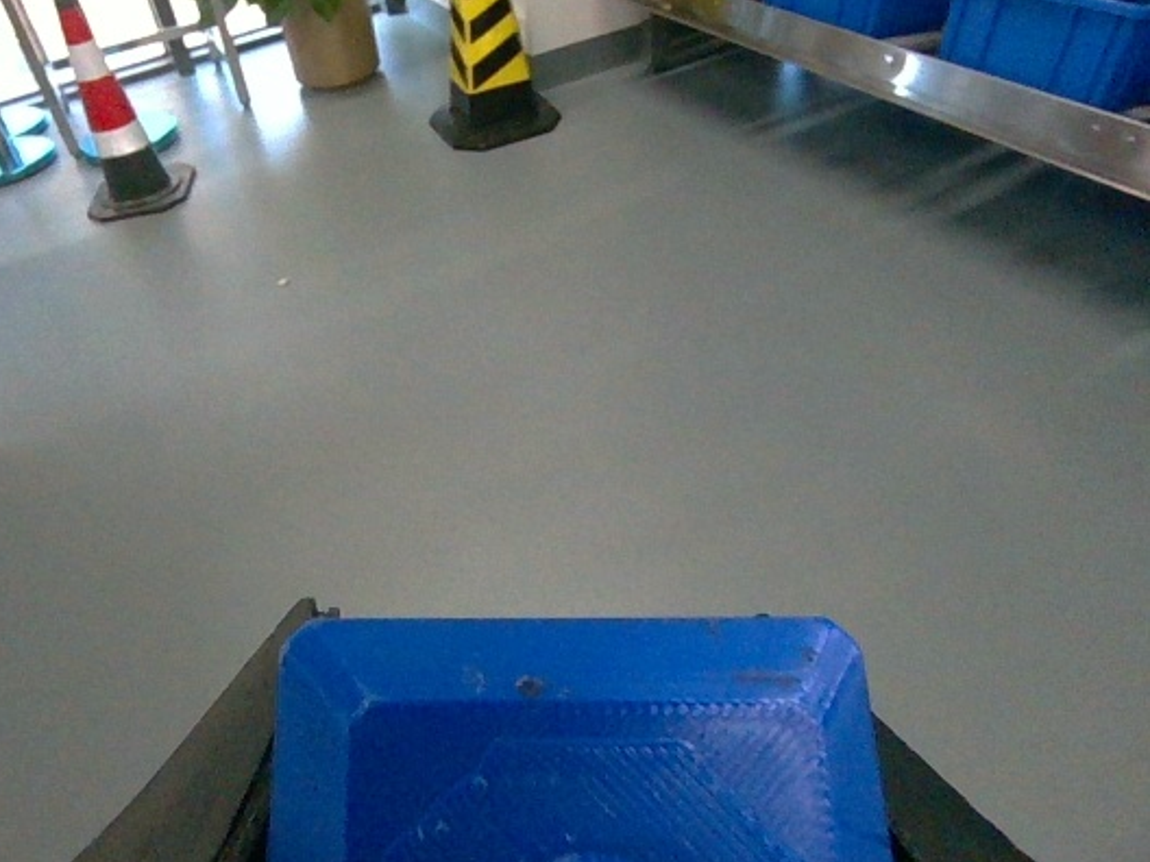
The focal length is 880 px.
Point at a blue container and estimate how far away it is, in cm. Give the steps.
Location: (475, 765)
Endpoints: (275, 767), (876, 767)
Size in the image = 876 - 275 = 601 px
Real size ~ 4.5 cm
Depth = focal length * real size / size in the image = 880 * 4.5 / 601 = 6.6 cm
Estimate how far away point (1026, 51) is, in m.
1.548
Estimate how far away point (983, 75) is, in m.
1.594
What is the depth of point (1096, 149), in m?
1.447
